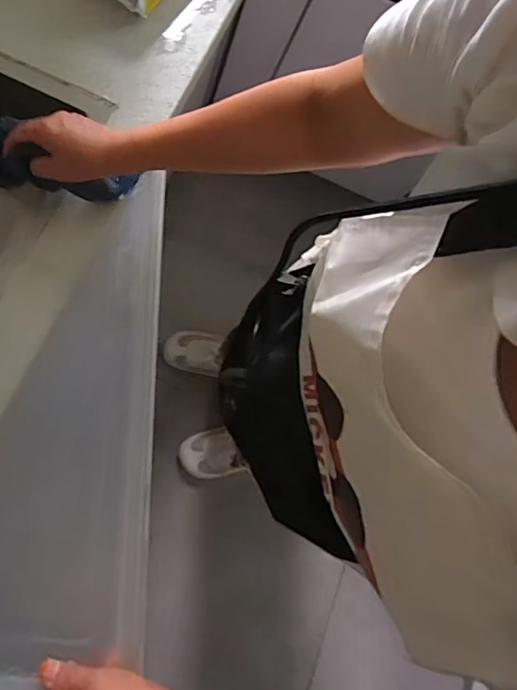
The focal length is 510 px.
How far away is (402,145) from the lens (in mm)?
363

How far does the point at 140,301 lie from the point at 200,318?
811mm

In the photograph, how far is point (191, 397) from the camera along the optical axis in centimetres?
133.5

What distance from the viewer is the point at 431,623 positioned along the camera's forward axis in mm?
287

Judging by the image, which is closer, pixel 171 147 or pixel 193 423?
pixel 171 147

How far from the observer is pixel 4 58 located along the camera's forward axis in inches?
20.61

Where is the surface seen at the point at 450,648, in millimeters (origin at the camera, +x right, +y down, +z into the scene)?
(69, 113, 280)

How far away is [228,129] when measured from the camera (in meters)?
0.416

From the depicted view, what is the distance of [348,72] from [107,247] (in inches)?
12.01

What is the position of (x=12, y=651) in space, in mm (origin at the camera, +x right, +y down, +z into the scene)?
(-221, 251, 490)

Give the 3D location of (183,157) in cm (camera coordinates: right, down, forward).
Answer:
(-7.0, -17.5, 44.2)

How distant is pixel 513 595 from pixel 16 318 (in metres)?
0.445

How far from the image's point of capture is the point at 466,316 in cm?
26.1

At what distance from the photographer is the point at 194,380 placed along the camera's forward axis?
133.5 cm

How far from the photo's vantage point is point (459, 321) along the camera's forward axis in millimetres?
264

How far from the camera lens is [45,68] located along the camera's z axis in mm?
542

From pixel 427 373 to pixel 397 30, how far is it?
18.3 centimetres

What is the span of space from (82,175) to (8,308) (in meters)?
0.166

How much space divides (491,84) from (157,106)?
18.00 inches
